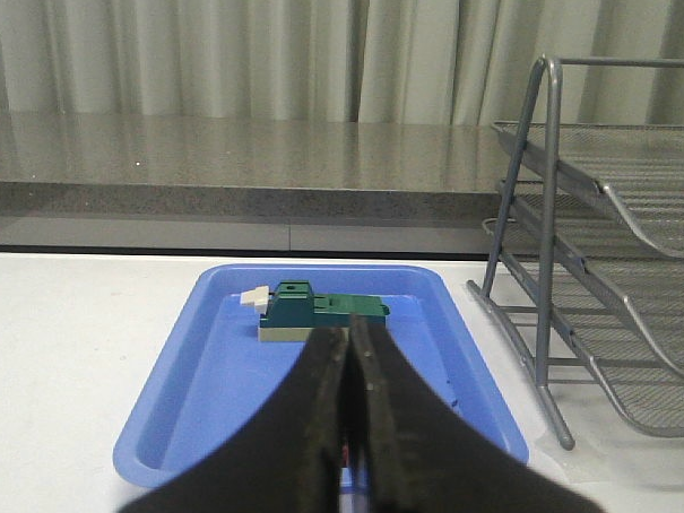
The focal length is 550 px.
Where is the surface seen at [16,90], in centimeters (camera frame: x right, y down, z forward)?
(-73.6, -37.5, 125.8)

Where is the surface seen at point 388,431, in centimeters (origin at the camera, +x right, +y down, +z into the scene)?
(0.6, 2.4, 7.8)

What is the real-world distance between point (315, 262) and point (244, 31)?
2.474 feet

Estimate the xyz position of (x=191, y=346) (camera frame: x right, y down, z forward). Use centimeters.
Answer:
(-13.2, 7.8, 49.2)

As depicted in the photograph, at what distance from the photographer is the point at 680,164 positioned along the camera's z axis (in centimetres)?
58.9

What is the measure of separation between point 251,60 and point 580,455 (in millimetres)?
1109

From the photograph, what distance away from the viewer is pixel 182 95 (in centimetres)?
129.7

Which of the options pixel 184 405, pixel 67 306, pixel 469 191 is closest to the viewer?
pixel 184 405

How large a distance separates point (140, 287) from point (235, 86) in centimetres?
76.0

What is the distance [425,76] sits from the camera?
1239mm

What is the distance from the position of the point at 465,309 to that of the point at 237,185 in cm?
32.2

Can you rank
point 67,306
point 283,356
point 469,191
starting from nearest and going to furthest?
point 283,356 < point 67,306 < point 469,191

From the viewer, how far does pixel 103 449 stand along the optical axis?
399mm

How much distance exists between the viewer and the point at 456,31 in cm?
120.8

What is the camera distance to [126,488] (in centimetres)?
36.5

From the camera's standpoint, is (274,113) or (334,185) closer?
(334,185)

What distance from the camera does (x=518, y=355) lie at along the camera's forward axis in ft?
1.720

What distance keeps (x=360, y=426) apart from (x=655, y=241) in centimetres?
31.1

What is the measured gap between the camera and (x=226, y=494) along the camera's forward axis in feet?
0.211

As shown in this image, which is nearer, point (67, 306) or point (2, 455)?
point (2, 455)

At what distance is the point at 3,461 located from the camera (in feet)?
1.263

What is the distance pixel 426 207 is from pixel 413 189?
2.9 cm

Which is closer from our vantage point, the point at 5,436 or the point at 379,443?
the point at 379,443
